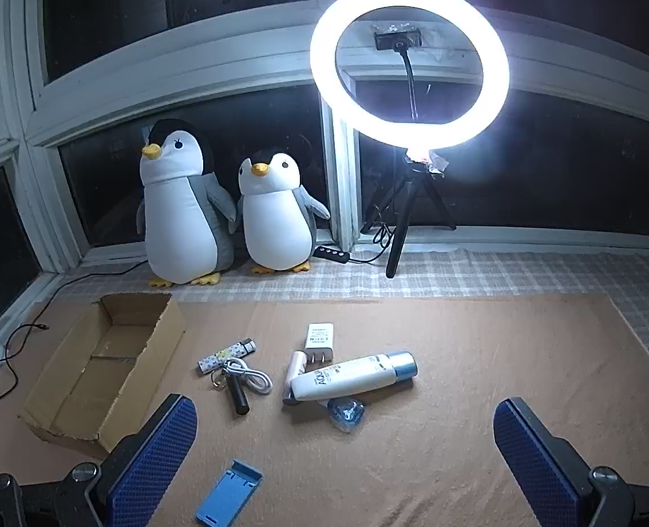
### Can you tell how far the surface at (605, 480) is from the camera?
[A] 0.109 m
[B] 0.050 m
B

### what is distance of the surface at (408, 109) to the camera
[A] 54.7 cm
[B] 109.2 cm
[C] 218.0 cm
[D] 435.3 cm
A

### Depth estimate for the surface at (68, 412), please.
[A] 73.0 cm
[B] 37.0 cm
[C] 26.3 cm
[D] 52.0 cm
B

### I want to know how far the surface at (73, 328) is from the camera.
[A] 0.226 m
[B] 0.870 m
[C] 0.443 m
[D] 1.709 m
C

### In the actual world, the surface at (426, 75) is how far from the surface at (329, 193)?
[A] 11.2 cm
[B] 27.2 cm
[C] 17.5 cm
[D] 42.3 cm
B

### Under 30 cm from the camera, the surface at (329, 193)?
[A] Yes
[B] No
B

